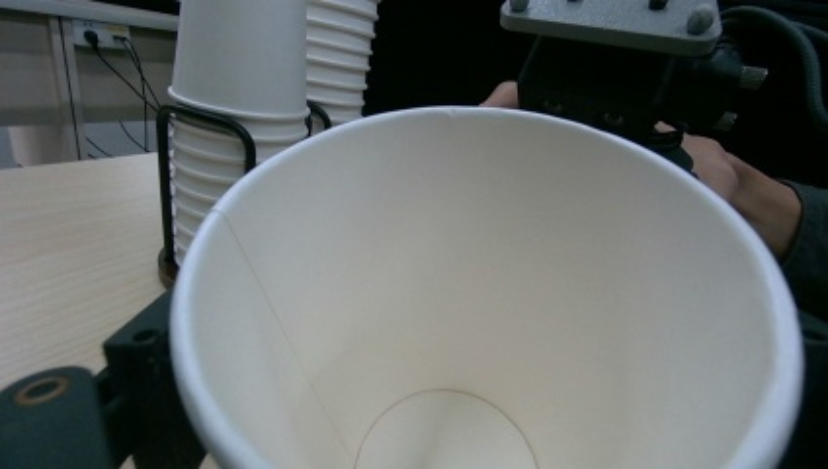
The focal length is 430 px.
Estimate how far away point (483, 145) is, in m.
0.10
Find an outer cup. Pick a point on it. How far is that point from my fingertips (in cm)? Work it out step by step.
Where the fingertips would meet: at (450, 263), depth ~ 11.4 cm
Outer cup: at (237, 73), depth ~ 24.3 cm
Ahead = object depth - fingertip depth = 24.3 - 11.4 = 12.9 cm
Right of the fingertips ~ -11.1 cm
Down from the fingertips ~ -10.1 cm
Straight-line distance = sqrt(ahead**2 + right**2 + down**2) = sqrt(12.9**2 + (-11.1)**2 + (-10.1)**2) = 19.8 cm
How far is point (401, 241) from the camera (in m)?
0.11
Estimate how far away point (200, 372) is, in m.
0.06
